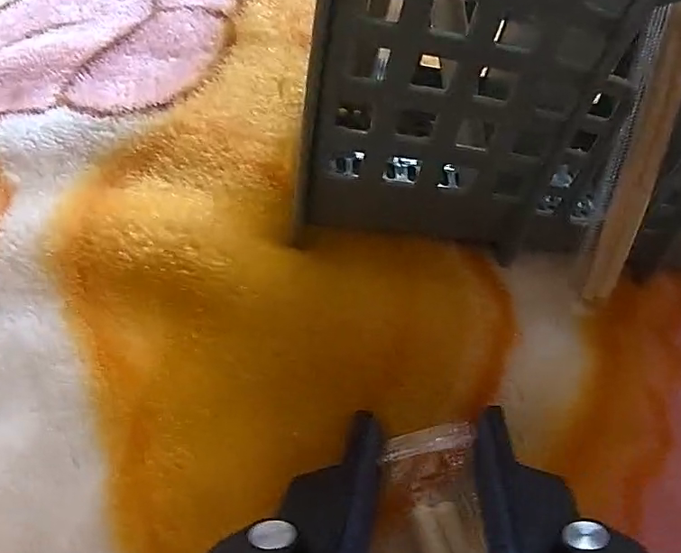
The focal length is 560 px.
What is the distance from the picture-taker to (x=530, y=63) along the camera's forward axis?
0.107m

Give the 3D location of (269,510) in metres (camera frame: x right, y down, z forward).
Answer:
(-0.016, 0.047, 0.106)

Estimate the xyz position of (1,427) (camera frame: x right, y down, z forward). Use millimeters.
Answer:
(-79, 32, 106)

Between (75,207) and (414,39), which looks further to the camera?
(75,207)

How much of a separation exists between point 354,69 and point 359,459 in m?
0.078

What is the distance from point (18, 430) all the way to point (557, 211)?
0.482 feet

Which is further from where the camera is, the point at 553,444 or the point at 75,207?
the point at 75,207

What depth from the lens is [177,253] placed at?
0.460 ft

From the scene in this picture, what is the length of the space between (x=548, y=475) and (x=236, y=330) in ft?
0.252

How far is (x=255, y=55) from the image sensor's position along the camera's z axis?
7.89 inches

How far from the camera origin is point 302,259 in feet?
0.474

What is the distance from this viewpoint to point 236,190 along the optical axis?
0.156 metres

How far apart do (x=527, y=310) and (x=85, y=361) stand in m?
0.114

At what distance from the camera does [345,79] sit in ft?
0.369

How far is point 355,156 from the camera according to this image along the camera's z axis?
13.3 cm

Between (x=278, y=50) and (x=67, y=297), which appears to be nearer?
(x=67, y=297)

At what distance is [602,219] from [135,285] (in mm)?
125

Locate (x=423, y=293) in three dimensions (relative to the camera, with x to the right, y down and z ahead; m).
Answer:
(0.021, 0.004, 0.143)

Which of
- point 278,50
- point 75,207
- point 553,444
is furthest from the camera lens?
point 278,50

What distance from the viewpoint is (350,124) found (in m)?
0.124

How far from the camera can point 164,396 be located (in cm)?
11.7

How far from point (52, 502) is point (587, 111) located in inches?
5.72

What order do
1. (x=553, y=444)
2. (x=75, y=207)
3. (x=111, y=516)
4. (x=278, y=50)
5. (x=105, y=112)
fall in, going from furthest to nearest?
(x=278, y=50), (x=105, y=112), (x=75, y=207), (x=553, y=444), (x=111, y=516)
